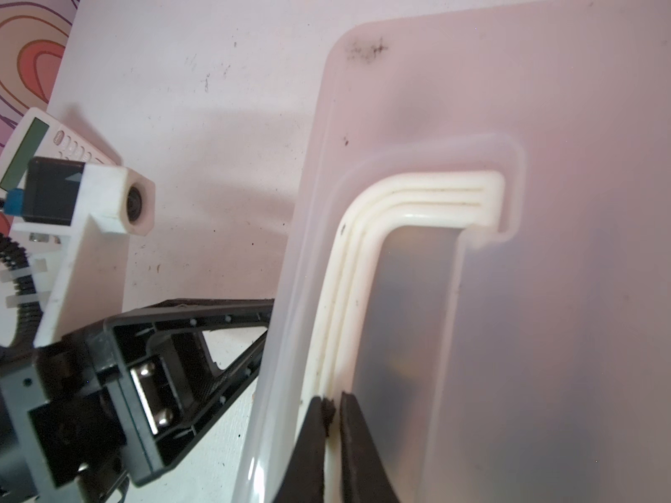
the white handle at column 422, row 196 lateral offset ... Right: 29 millimeters.
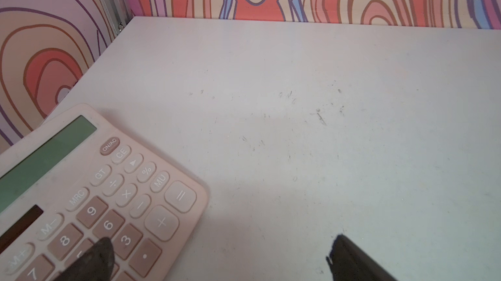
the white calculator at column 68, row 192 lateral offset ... Left: 114 millimeters.
